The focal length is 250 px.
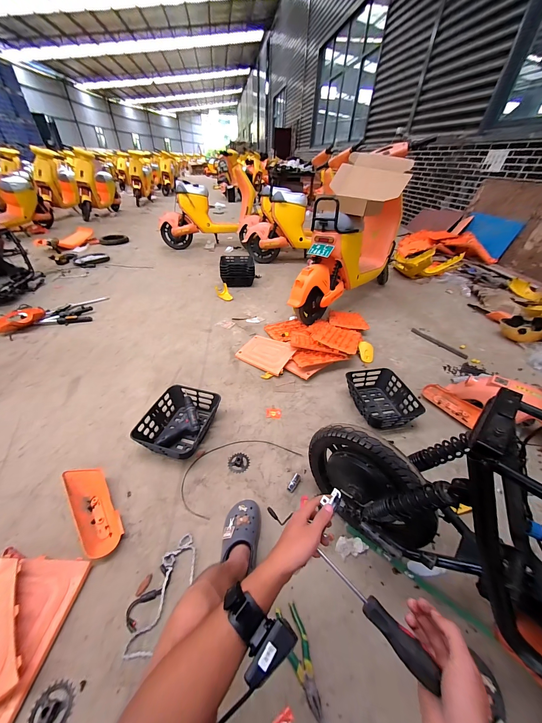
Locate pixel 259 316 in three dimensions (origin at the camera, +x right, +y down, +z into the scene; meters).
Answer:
(-0.088, -0.352, 2.017)

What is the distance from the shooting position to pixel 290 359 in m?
1.504

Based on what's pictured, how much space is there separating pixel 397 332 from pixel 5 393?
2.419 m

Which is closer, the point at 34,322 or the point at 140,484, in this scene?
the point at 140,484

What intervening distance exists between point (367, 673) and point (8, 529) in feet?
3.704

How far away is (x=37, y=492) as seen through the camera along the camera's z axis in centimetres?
91.5

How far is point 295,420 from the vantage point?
1.217m

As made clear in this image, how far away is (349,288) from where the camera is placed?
2.011 metres

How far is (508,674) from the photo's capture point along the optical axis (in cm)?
62.8

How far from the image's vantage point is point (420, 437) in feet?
3.817

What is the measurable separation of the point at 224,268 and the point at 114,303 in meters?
0.978

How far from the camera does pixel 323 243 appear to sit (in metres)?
1.717

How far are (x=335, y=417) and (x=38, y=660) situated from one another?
116.8cm

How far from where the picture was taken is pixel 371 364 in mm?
1583

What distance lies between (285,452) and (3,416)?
4.288ft

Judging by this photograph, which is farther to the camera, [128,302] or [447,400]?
[128,302]

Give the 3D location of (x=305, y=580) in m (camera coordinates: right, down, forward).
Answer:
(0.100, 0.636, 0.741)

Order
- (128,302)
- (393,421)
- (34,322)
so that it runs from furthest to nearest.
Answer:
(128,302)
(34,322)
(393,421)

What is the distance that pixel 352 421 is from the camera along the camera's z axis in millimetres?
1228

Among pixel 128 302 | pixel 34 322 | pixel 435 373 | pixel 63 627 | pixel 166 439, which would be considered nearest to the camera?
pixel 63 627

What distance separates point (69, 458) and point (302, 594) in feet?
3.238

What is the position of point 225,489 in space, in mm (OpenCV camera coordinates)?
(-172, 479, 956)
